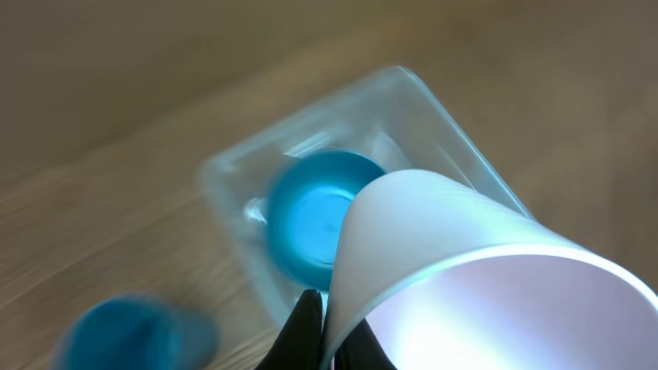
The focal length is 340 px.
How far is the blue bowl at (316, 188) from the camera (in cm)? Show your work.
Actual span ≈ 15.9 cm
Edge pixels: (284, 270), (342, 150)
Apparent span = √((342 - 284)² + (270 - 150)²) = 133 px
Distance = focal length × actual span / apparent span = 340 × 15.9 / 133 = 40.6 cm
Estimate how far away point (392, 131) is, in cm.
53.2
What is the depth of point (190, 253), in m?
0.463
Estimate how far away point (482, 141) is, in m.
0.529
